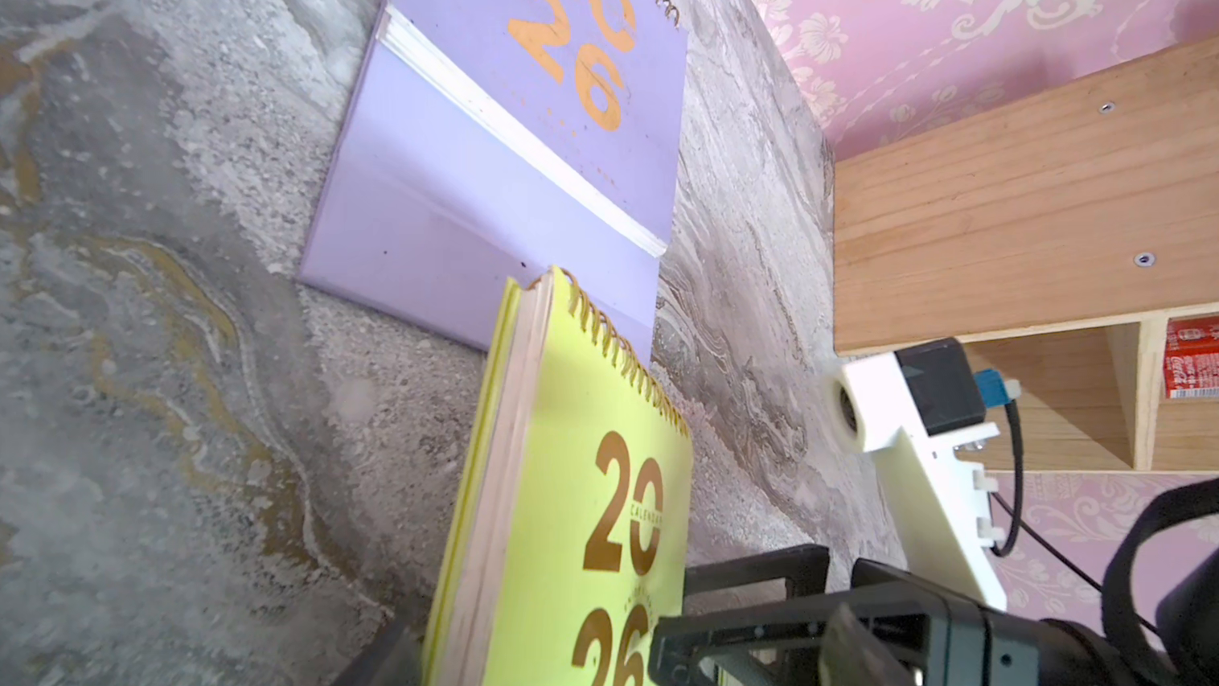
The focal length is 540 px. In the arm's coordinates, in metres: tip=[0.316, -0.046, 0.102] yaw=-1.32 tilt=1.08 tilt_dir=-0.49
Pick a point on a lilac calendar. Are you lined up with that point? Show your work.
Lilac calendar: at (504, 168)
Where the gripper would land if it went straight down: (370, 583)
Error right in the image ≈ 0.034 m
Error up in the image ≈ 0.132 m
Image right, in the arm's axes = (cos(yaw), sin(yaw)) = (cos(-1.32), sin(-1.32)) = (0.248, -0.969)
Image up, in the arm's axes = (-sin(yaw), cos(yaw)) = (0.969, 0.248)
Move = error right · image right + error up · image up = 0.034 · (0.248, -0.969) + 0.132 · (0.969, 0.248) = (0.136, 0.000) m
Goal = tip + move = (0.316, -0.046) + (0.136, 0.000) = (0.452, -0.046) m
Length of the move = √(0.136² + 0.000²) = 0.136 m
Lined up (within 0.02 m)? 0.136 ≥ 0.02, so no
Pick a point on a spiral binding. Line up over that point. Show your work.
Spiral binding: at (665, 4)
Where the gripper would land if it went straight down: (370, 583)
Error right in the image ≈ 0.128 m
Error up in the image ≈ 0.263 m
Image right, in the arm's axes = (cos(yaw), sin(yaw)) = (cos(-1.32), sin(-1.32)) = (0.248, -0.969)
Image up, in the arm's axes = (-sin(yaw), cos(yaw)) = (0.969, 0.248)
Move = error right · image right + error up · image up = 0.128 · (0.248, -0.969) + 0.263 · (0.969, 0.248) = (0.287, -0.059) m
Goal = tip + move = (0.316, -0.046) + (0.287, -0.059) = (0.603, -0.105) m
Length of the move = √(0.287² + (-0.059)²) = 0.293 m
Already lined up (within 0.02 m)? 0.293 ≥ 0.02, so no
